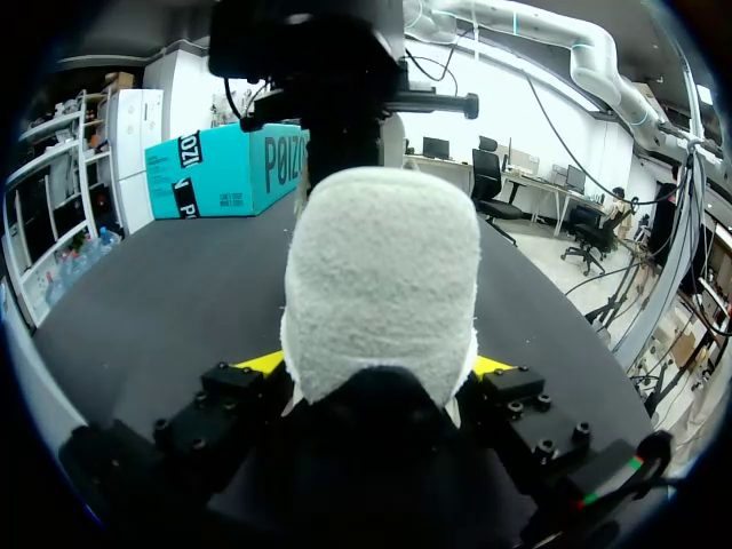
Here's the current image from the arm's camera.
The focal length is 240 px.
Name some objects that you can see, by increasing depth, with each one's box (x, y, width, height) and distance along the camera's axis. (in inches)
1. turquoise cardboard box: [145, 124, 164, 94], 12.4 in
2. black office chair: [471, 138, 52, 108], 82.4 in
3. computer monitor: [422, 137, 27, 22], 104.7 in
4. white desk: [504, 174, 99, 63], 111.1 in
5. white desk: [405, 154, 69, 42], 116.0 in

